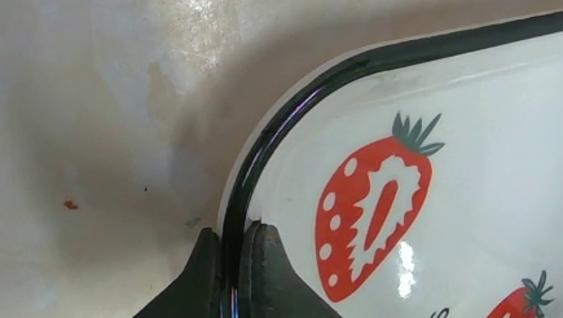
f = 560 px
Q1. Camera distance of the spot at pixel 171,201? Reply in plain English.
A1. About 14.4cm from the camera.

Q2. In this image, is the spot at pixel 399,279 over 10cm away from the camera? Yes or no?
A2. Yes

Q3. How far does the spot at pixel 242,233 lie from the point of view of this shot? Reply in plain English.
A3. Roughly 13.9cm from the viewpoint.

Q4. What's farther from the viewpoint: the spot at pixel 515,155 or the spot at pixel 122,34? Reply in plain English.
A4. My answer is the spot at pixel 515,155.

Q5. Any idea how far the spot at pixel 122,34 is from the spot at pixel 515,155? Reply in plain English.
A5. It's about 15.8cm.

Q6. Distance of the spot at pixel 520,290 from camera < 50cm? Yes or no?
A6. Yes

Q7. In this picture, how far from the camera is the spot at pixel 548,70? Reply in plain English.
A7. Close to 20.3cm.

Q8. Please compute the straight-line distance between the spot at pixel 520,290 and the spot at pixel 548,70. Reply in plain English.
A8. I'd say 11.3cm.

